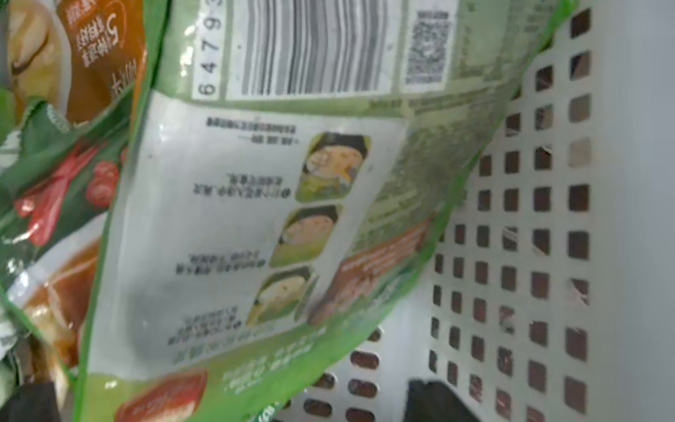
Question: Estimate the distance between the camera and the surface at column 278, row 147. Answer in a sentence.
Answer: Relative to the camera, the surface at column 278, row 147 sits at a depth of 4.3 inches.

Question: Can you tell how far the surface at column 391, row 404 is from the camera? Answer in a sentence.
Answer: The range from the camera to the surface at column 391, row 404 is 9.0 inches.

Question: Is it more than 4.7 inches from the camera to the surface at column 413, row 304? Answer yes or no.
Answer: Yes

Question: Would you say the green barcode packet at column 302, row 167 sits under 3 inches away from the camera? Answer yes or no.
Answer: No

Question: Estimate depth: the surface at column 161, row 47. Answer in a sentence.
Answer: The distance between the lens and the surface at column 161, row 47 is 3.6 inches.

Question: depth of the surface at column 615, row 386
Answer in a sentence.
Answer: Relative to the camera, the surface at column 615, row 386 sits at a depth of 5.4 inches.

